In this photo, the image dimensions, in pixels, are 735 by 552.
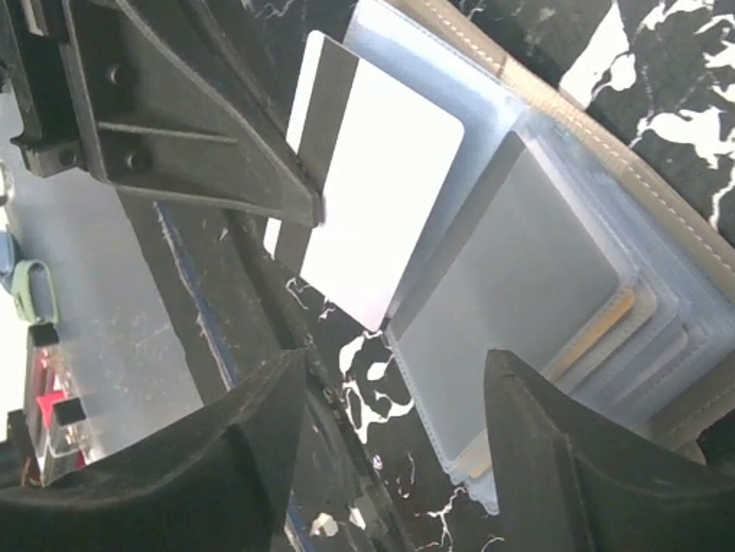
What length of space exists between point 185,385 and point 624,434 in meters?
0.394

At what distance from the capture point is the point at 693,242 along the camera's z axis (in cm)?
14.2

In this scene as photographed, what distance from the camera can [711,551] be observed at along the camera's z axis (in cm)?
4.7

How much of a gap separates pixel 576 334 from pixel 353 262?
0.085 m

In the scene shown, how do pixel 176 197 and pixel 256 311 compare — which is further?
pixel 256 311

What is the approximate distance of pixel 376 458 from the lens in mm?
270

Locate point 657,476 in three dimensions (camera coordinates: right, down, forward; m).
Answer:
(0.033, 0.023, 0.068)

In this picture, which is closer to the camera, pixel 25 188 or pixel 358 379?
pixel 358 379

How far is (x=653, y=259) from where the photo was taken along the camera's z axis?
136 millimetres

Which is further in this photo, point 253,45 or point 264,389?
point 253,45

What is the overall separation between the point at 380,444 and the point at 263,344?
4.18 inches

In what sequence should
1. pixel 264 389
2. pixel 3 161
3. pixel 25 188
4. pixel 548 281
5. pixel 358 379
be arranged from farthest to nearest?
pixel 3 161 → pixel 25 188 → pixel 358 379 → pixel 548 281 → pixel 264 389

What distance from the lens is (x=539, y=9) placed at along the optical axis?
16.8 cm

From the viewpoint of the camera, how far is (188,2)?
199 millimetres

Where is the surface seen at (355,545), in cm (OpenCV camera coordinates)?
(-0.5, 13.1, 30.4)

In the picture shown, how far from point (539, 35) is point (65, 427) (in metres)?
0.755

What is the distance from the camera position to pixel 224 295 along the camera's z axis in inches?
14.61

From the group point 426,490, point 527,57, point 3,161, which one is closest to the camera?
point 527,57

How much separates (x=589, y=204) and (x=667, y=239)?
21 millimetres

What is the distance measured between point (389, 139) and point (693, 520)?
146 millimetres

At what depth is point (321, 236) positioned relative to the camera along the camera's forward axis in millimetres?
211

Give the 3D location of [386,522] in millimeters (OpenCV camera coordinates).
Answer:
(9, 111, 279)

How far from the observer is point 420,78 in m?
0.174
